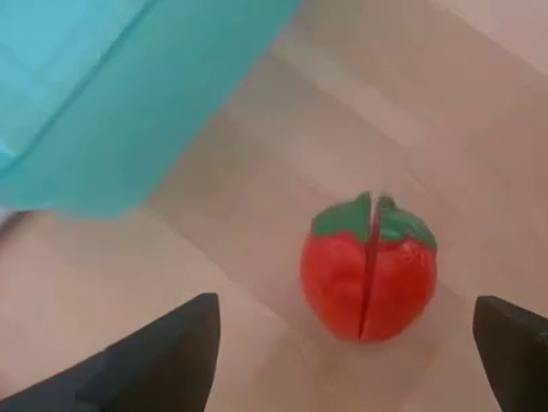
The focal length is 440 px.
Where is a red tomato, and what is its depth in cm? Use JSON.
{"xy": [367, 265], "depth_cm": 12.9}
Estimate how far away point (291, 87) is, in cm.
18.2
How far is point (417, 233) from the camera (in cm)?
13.2
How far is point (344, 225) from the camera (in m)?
0.13
